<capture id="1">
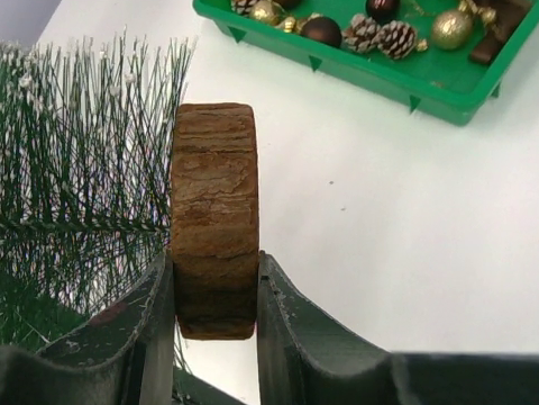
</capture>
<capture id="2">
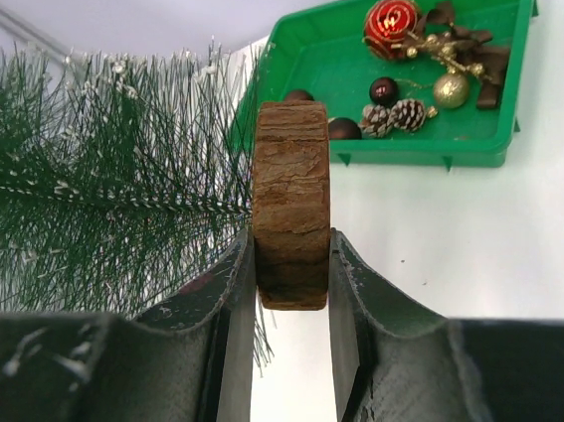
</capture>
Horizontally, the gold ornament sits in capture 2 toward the right.
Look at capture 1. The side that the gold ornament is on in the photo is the right.
